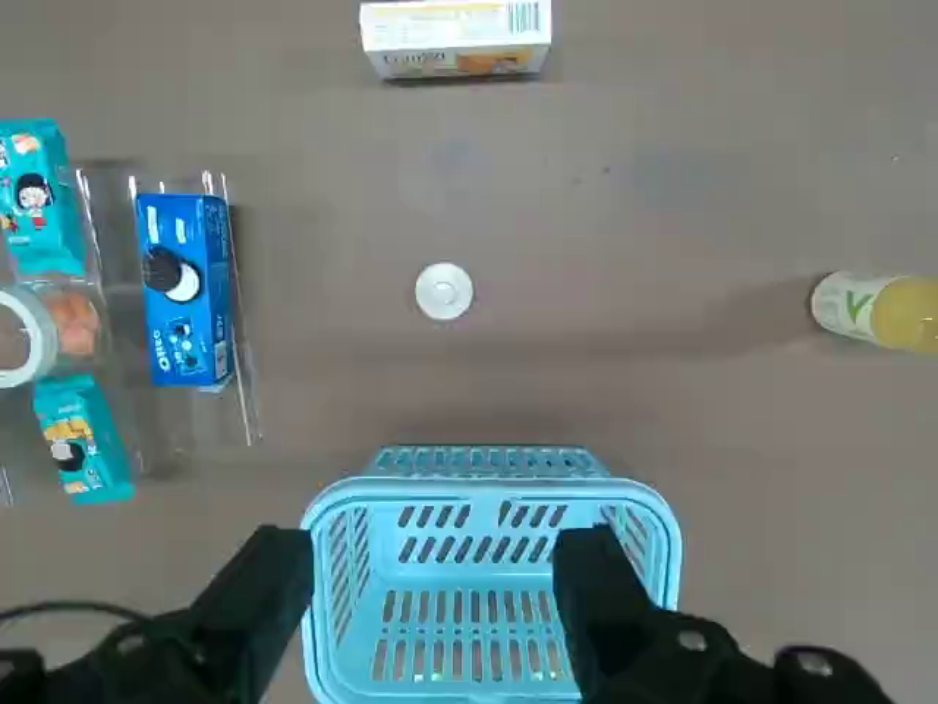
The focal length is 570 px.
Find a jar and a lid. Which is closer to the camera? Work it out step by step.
Jar: at (22, 330), depth ≈ 43.0 cm
Lid: at (444, 291), depth ≈ 59.6 cm
Compare the depths: 43.0 < 59.6
Answer: jar
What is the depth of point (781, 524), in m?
0.660
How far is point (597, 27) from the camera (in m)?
0.545
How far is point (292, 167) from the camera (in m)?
0.570
